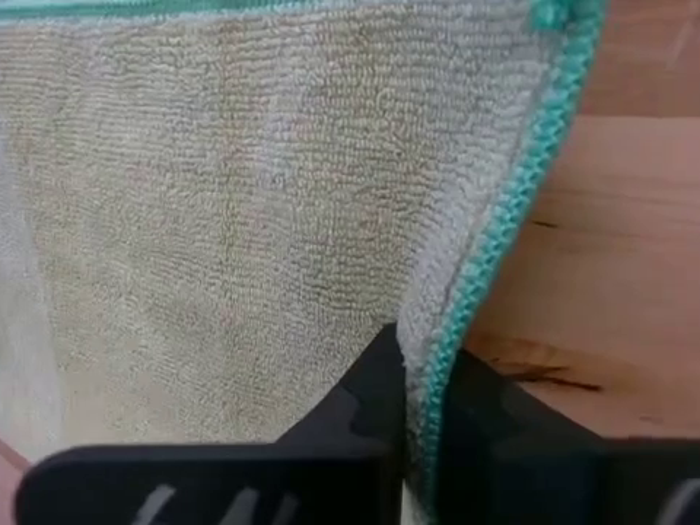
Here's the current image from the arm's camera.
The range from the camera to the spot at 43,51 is fifteen centimetres.
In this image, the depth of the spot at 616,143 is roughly eight centimetres.
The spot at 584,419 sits nine centimetres from the camera.
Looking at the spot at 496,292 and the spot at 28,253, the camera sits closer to the spot at 496,292.
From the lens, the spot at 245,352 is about fourteen centimetres away.
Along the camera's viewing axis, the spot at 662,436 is nine centimetres out.
